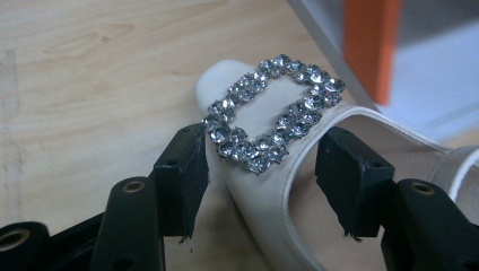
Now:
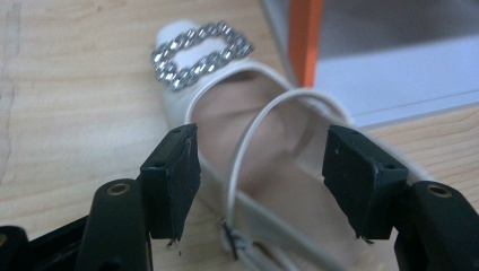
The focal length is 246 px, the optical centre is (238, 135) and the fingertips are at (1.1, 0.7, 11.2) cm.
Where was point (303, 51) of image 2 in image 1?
[373, 52]
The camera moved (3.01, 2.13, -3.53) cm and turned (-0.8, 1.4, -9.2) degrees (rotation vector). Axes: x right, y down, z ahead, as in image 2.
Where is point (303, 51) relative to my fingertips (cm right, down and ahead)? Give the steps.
Same point in image 1: (373, 52)
Lens distortion: small
With the camera's turn undone = (373, 52) rotated by (0.8, -1.4, 9.2) degrees = (377, 71)
Shift in x = 377 - 303 = 74 px
Pixels from centre = 377 - 238 = 139 px
Depth = (focal length * move right - pixels from centre * move ahead) / shift = (246 * 3.01 - 139 * (-3.53)) / 74 = (740.46 - (-490.67)) / 74 = 1231.13 / 74 = 16.6 cm
Right of the camera = (x - centre x) * depth / focal length = (303 - 238) * 16.6 / 246 = 4.4 cm
Down from the camera = (y - centre y) * depth / focal length = (51 - 135) * 16.6 / 246 = -5.7 cm
Offset = (right, down, depth) - fingertips = (4.4, -5.7, 16.6) - (1.1, 0.7, 11.2) = (3.3, -6.4, 5.4) cm
If I closed now, would that point be between the fingertips? no
